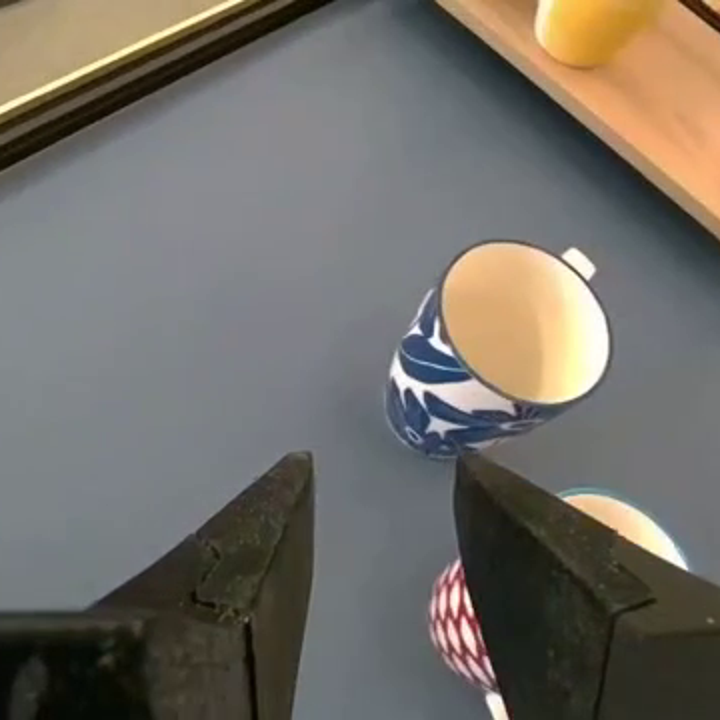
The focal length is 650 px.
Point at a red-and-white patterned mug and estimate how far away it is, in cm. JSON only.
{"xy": [453, 623], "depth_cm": 28.3}
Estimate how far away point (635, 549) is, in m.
0.07
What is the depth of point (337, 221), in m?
0.41
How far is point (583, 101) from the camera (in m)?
0.46
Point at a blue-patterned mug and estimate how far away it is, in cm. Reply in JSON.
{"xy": [503, 357], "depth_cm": 32.5}
